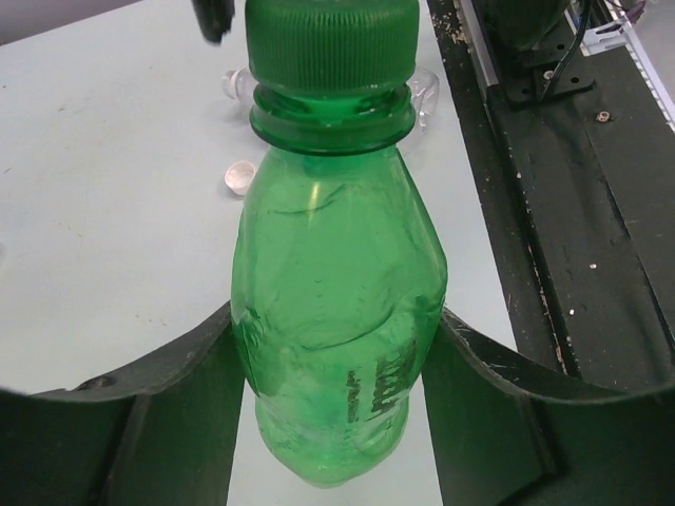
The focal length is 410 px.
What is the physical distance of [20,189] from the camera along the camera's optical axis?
0.48 metres

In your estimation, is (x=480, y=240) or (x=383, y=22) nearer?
(x=383, y=22)

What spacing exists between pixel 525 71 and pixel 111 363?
447 millimetres

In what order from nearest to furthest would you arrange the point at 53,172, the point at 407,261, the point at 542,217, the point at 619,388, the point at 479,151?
1. the point at 407,261
2. the point at 619,388
3. the point at 542,217
4. the point at 479,151
5. the point at 53,172

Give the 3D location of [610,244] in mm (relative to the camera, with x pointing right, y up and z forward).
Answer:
(194, 9, 294)

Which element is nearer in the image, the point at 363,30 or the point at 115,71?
the point at 363,30

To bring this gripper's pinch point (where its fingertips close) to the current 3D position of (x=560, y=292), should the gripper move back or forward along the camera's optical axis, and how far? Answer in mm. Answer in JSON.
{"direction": "forward", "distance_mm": 140}

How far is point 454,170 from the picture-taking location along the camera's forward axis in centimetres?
35.2

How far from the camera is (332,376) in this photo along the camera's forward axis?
0.338 ft

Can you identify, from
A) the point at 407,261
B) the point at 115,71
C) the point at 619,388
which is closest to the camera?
the point at 407,261

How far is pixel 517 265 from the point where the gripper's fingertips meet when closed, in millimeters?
211

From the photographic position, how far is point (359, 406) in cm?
11.3

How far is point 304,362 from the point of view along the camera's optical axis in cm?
10.0

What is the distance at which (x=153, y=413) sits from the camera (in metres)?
0.07

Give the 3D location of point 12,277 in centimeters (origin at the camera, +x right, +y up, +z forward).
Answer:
(-34.4, -2.3, 42.7)

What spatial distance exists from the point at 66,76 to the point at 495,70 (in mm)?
541

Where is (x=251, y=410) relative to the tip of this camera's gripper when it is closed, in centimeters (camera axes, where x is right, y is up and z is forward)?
(-6.6, -10.0, 16.4)

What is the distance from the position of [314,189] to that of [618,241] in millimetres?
294

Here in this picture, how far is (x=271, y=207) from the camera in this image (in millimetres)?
87

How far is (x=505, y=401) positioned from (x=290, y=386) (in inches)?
2.20

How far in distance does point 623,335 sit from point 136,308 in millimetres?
388

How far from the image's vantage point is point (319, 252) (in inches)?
3.42

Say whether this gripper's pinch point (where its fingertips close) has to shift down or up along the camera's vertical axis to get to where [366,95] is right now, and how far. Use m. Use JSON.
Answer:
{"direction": "up", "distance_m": 0.046}

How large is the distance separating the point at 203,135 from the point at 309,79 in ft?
1.34

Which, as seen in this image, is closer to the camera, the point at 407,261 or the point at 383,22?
the point at 383,22

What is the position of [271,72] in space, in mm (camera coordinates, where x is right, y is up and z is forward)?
(-12, 31, 70)

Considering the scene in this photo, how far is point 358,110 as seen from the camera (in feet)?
0.24
